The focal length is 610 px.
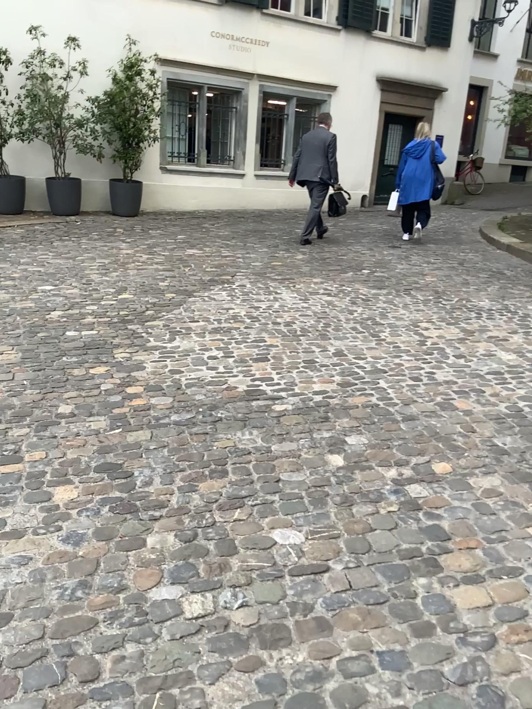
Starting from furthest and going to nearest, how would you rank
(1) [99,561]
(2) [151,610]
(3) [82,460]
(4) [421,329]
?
(4) [421,329] → (3) [82,460] → (1) [99,561] → (2) [151,610]

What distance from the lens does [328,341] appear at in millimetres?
4251

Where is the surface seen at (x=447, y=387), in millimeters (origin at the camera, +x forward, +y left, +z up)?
(3489, -1037, -189)

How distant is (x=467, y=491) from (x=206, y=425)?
123 cm

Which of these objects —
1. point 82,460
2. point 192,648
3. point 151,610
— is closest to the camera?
point 192,648

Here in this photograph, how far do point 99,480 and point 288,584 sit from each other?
0.93 metres

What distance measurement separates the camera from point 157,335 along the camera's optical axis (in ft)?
13.9

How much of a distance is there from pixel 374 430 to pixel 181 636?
152 cm

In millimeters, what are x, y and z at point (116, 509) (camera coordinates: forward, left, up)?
(2275, 551, -573)

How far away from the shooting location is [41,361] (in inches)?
146

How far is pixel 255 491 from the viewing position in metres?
2.42

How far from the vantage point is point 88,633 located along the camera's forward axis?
5.62ft

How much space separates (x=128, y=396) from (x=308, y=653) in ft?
6.20

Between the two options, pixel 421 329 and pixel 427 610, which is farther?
pixel 421 329

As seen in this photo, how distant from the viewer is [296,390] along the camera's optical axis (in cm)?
340

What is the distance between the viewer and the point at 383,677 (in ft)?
5.23

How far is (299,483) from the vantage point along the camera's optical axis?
249cm

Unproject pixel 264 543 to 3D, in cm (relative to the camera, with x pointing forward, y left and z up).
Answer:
(211, 0, -65)

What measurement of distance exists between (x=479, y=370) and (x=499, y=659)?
7.62 ft

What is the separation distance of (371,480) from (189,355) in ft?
5.63

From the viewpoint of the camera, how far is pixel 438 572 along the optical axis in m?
2.00

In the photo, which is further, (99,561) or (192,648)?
(99,561)

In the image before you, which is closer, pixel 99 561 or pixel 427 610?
pixel 427 610
